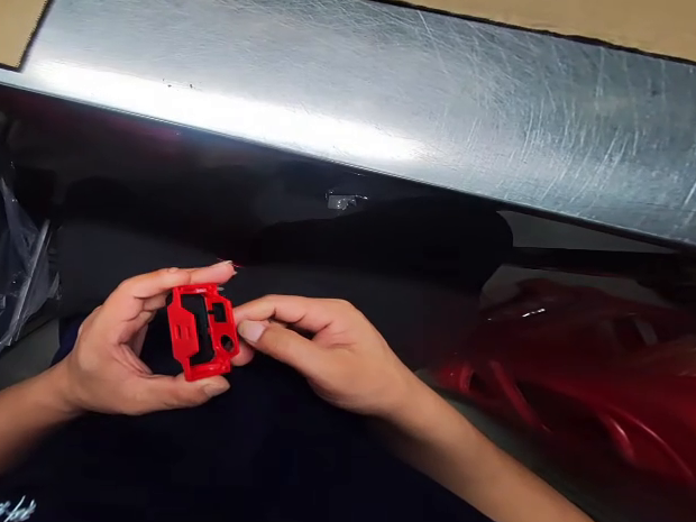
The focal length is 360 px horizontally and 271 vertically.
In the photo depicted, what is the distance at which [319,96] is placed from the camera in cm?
22.2

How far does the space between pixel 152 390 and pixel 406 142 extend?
23.9 centimetres

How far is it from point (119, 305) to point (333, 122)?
0.627 feet

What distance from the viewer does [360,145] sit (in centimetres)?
23.7

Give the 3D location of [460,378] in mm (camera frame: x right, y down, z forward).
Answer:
(232, 373, 1136)

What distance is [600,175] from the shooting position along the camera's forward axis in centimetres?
29.4

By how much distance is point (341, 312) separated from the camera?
0.241 meters

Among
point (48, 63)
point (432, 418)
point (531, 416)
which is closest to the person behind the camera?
point (48, 63)

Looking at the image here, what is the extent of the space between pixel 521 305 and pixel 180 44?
1.174 meters

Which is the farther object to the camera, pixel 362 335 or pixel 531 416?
pixel 531 416

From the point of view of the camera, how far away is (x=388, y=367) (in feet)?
0.789

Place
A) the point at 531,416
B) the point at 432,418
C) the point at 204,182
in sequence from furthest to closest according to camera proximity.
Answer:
the point at 531,416 → the point at 204,182 → the point at 432,418

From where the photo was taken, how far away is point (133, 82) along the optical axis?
177 mm

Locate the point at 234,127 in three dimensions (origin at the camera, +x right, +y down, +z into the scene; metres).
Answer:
(-0.060, -0.106, 0.205)

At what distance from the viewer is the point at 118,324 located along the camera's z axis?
0.557 ft

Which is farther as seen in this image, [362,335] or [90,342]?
[362,335]

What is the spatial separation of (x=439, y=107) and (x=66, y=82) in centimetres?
22.6

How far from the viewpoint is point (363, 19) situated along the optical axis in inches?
8.84

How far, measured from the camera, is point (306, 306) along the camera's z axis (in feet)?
0.776

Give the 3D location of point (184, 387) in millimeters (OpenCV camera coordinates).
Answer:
(-78, 90, 179)

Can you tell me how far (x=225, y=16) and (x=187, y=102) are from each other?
71 millimetres

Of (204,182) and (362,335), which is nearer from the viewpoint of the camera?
(362,335)

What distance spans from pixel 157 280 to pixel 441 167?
18.9 cm
